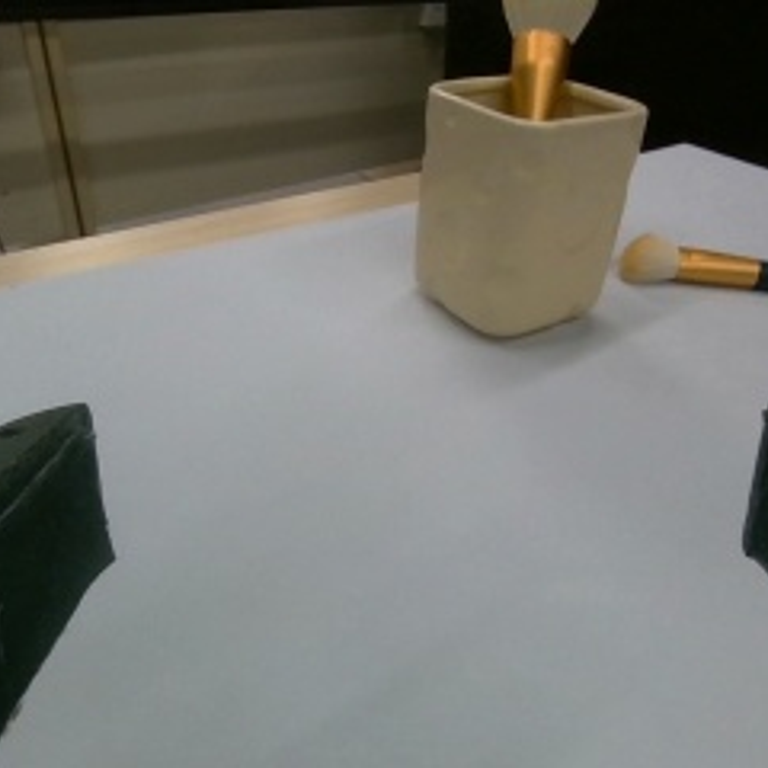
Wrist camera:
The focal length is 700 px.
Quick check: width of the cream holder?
about 96 millimeters
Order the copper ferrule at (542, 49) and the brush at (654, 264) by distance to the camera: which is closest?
the copper ferrule
